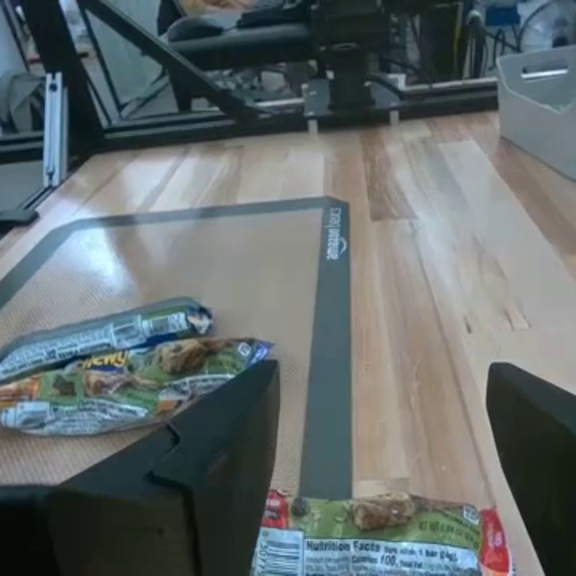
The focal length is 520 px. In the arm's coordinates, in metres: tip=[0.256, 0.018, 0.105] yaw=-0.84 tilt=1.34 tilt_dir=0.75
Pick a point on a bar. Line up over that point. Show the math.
Bar: pixel (376, 536)
Going straight down, the gripper lands: below the picture
Error right in the picture ≈ -0.002 m
Error up in the picture ≈ 0.032 m
Picture right, in the arm's axes = (cos(yaw), sin(yaw)) = (cos(-0.84), sin(-0.84)) = (0.667, -0.745)
Picture up, in the arm's axes = (-sin(yaw), cos(yaw)) = (0.745, 0.667)
Move = error right × picture right + error up × picture up = -0.002 × (0.667, -0.745) + 0.032 × (0.745, 0.667) = (0.023, 0.023) m
New position = tip + move = (0.256, 0.018) + (0.023, 0.023) = (0.279, 0.041) m
Length of the move = √(0.023² + 0.023²) = 0.033 m
Already lined up (within 0.02 m)? 0.033 ≥ 0.02, so no
